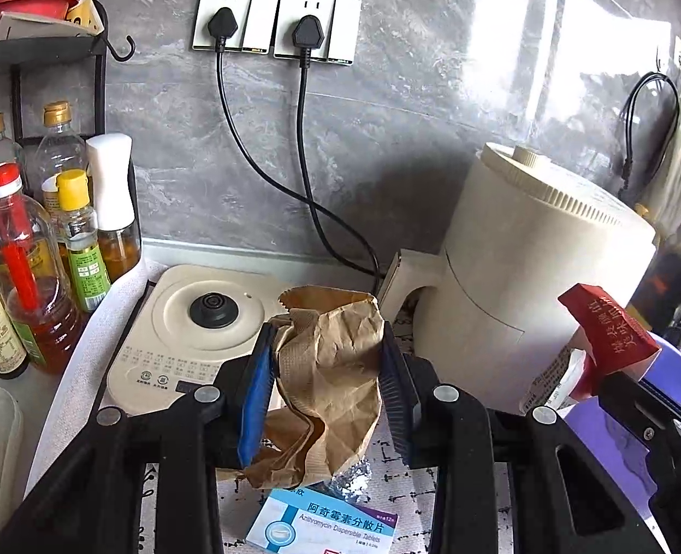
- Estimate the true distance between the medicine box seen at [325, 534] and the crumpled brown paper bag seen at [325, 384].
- That's roughly 18.2 centimeters.
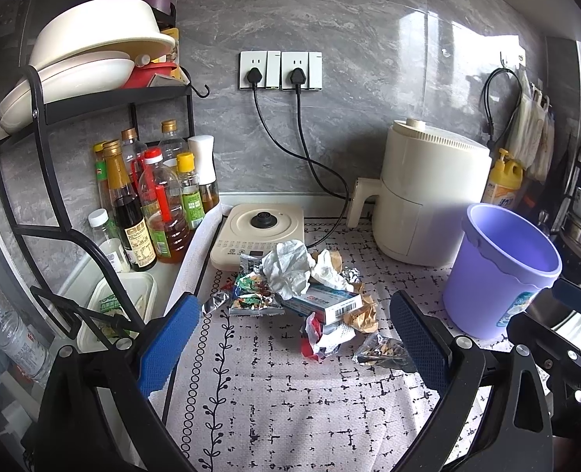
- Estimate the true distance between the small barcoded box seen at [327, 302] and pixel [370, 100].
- That's roughly 44.7 centimeters.
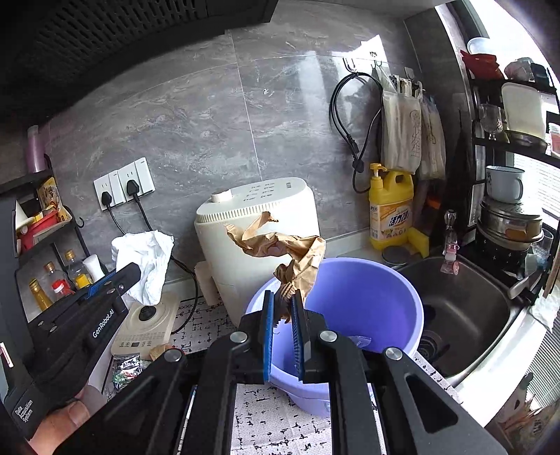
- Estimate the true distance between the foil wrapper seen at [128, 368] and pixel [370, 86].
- That's roughly 88.6 centimeters.
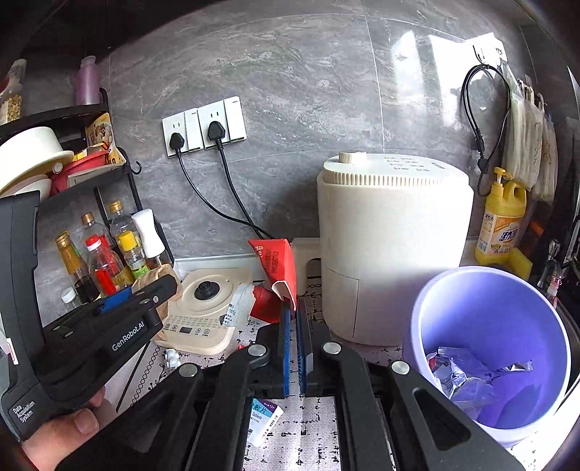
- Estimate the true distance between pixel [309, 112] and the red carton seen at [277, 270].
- That's roughly 34.7 centimeters.
